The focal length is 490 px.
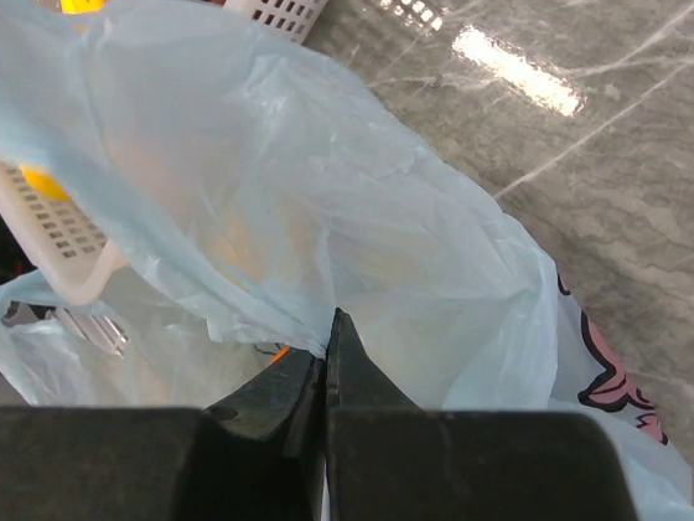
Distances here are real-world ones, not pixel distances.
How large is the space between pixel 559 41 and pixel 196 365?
29.2cm

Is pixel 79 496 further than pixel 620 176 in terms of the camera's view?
No

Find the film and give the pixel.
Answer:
(315,216)

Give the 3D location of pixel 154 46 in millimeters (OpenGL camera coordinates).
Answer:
(-62, 69, -157)

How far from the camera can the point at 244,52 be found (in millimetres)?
172

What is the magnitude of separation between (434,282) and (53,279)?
27.5 centimetres

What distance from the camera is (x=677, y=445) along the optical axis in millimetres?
246

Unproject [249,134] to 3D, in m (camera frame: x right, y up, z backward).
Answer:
(-0.034, 0.044, -0.171)

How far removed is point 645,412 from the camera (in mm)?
244

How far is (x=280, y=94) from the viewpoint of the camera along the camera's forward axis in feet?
0.58

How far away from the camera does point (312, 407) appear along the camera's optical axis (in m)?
0.08

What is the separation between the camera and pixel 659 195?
23.8 centimetres

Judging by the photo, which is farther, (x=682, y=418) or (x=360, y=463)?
(x=682, y=418)

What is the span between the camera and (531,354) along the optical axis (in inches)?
7.94

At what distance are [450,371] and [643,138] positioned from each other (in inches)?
6.11

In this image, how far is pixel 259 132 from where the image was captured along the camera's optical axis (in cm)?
17.3

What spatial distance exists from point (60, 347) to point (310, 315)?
22.8 centimetres

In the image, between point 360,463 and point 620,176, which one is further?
point 620,176
